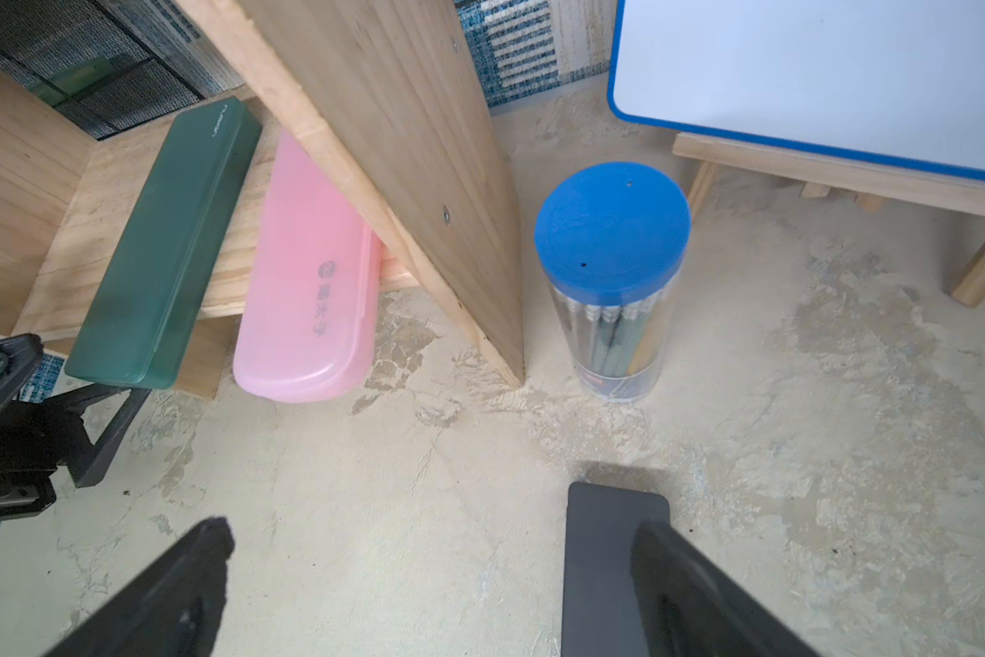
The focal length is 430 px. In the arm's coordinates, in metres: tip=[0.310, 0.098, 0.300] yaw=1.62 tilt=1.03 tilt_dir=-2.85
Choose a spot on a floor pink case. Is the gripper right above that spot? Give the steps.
Floor pink case: pixel (304, 347)
Where the gripper would land: (567, 561)
Offset right in the picture: about -0.086 m
Offset up in the picture: about 0.081 m
Picture right, in the arm's axes = (cos(yaw), sin(yaw)) = (cos(1.62), sin(1.62)) = (-0.049, 0.999)
Picture up, in the arm's axes = (-sin(yaw), cos(yaw)) = (-0.999, -0.049)
Move = offset right * picture right + offset up * picture up = -0.086 * (-0.049, 0.999) + 0.081 * (-0.999, -0.049) = (-0.077, -0.090) m
Target = tip + move = (0.310, 0.098) + (-0.077, -0.090) = (0.233, 0.008) m
Length of the move = sqrt((-0.077)^2 + (-0.090)^2) = 0.118 m
Lined up (within 0.02 m)? 0.118 >= 0.02, so no
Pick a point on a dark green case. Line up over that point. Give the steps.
Dark green case: pixel (136, 331)
Where the gripper would land: (567, 561)
Offset right in the picture: about -0.212 m
Offset up in the picture: about 0.111 m
Picture right, in the arm's axes = (cos(yaw), sin(yaw)) = (cos(1.62), sin(1.62)) = (-0.049, 0.999)
Picture up, in the arm's axes = (-sin(yaw), cos(yaw)) = (-0.999, -0.049)
Move = offset right * picture right + offset up * picture up = -0.212 * (-0.049, 0.999) + 0.111 * (-0.999, -0.049) = (-0.101, -0.217) m
Target = tip + move = (0.310, 0.098) + (-0.101, -0.217) = (0.209, -0.119) m
Length of the move = sqrt((-0.101)^2 + (-0.217)^2) = 0.239 m
Lined up before moving (within 0.02 m)? 0.239 >= 0.02, so no
